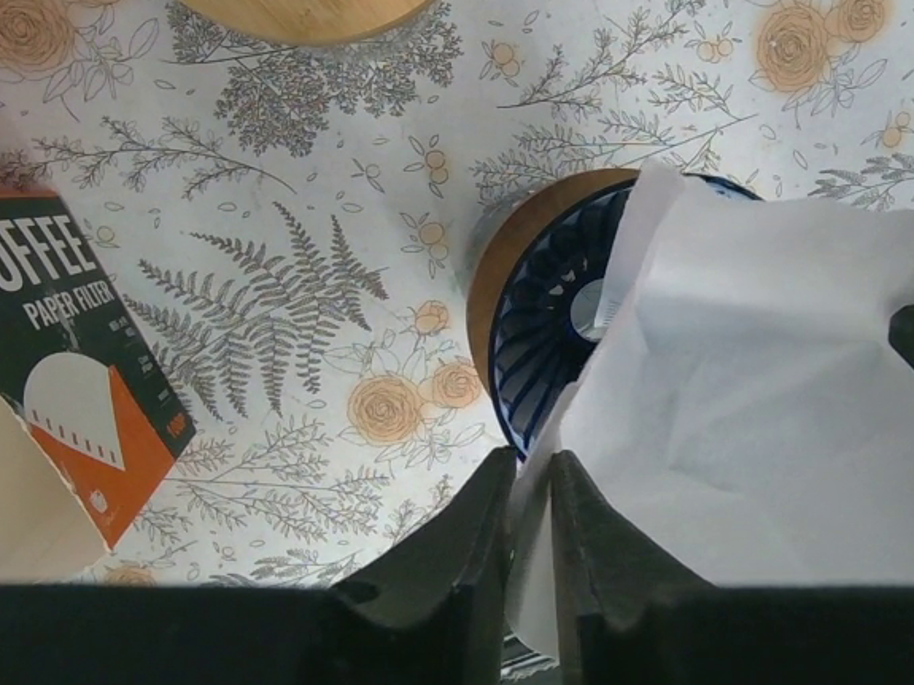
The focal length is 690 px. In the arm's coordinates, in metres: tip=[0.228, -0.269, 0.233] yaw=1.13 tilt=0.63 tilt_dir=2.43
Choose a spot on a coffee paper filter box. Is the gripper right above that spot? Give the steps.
Coffee paper filter box: pixel (32, 428)
Spot straight below the gripper: (457, 298)
Offset right in the image ≈ -0.152 m
Offset up in the image ≈ -0.020 m
Image right, in the arm's axes = (cos(yaw), sin(yaw)) = (cos(1.13), sin(1.13)) = (0.427, 0.904)
Image up, in the arm's axes = (-sin(yaw), cos(yaw)) = (-0.904, 0.427)
Move = offset right × image right + offset up × image up = -0.152 × (0.427, 0.904) + (-0.020) × (-0.904, 0.427) = (-0.047, -0.146) m
Goal = tip + move = (0.228, -0.269) + (-0.047, -0.146) = (0.181, -0.415) m
Length of the move = √((-0.047)² + (-0.146)²) = 0.153 m
Lined up (within 0.02 m)? 0.153 ≥ 0.02, so no
